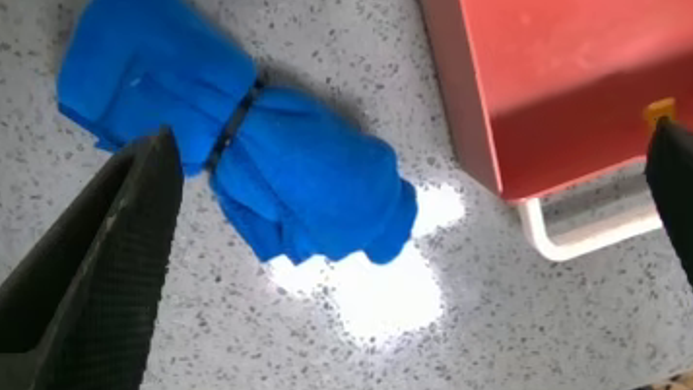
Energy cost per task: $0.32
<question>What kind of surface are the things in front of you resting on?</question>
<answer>They are on a shiny, pale grey surface with dark speckles.</answer>
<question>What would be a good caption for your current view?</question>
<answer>A banded blue cloth bundle lies next to a red container with a white handle.</answer>
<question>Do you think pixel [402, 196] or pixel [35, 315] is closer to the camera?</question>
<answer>pixel [35, 315]</answer>
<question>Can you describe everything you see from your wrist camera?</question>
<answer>I see a bundled blue cloth held together by a dark band, lying beside a red, open box-like container with a white handle. Both are on a pale speckled surface with a bright patch of glare, and dark gripper fingers show at the left and right edges. There is also a small orange-yellow piece at the right side of the container.</answer>
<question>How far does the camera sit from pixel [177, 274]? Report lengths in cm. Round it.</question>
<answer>32</answer>
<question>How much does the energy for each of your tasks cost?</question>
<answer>The energy for each task costs $0.32.</answer>
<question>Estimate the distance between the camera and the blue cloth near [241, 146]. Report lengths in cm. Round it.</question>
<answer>26</answer>
